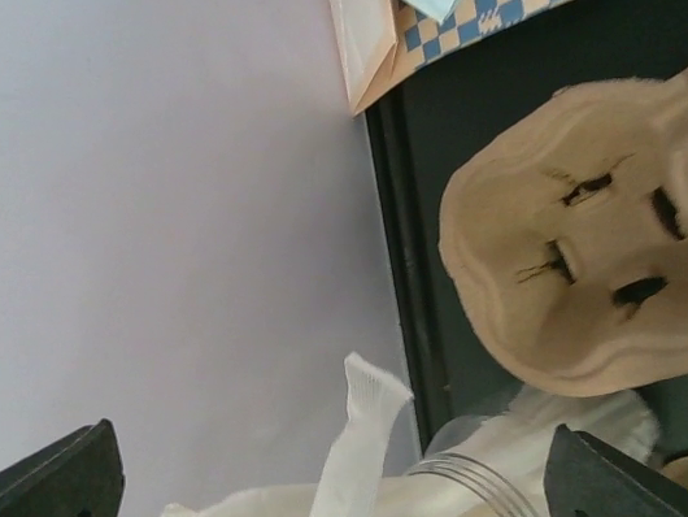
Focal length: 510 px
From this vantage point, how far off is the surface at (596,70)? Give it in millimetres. The depth is 239 millimetres.
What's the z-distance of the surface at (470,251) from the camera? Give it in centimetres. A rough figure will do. Looks like 22 centimetres.
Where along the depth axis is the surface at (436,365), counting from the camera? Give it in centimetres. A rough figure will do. The camera is 34 centimetres from the surface at (436,365).
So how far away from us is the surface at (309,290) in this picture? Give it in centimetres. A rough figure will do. 34 centimetres.
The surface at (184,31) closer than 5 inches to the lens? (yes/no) No.
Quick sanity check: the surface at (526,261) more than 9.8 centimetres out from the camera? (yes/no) Yes.
